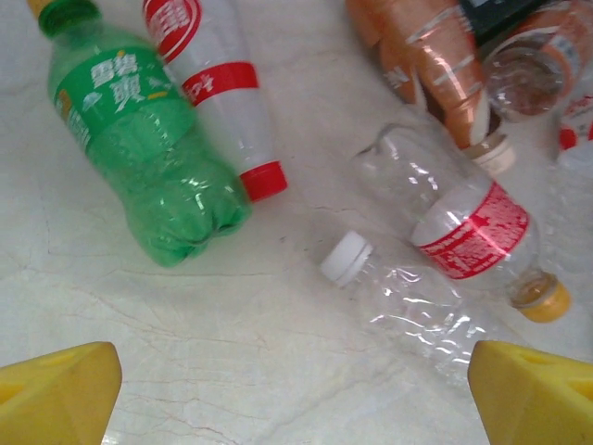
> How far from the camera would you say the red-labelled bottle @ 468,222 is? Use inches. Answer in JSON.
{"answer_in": 7.8}
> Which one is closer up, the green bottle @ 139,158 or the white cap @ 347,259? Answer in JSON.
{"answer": "green bottle"}
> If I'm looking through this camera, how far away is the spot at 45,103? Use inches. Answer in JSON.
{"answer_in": 8.4}
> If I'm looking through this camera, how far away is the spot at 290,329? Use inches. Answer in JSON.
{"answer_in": 8.8}
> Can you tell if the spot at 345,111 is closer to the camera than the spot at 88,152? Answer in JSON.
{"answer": false}
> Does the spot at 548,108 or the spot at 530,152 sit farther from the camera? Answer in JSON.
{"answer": "spot at 530,152"}
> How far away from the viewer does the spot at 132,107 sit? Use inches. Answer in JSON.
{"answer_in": 6.5}
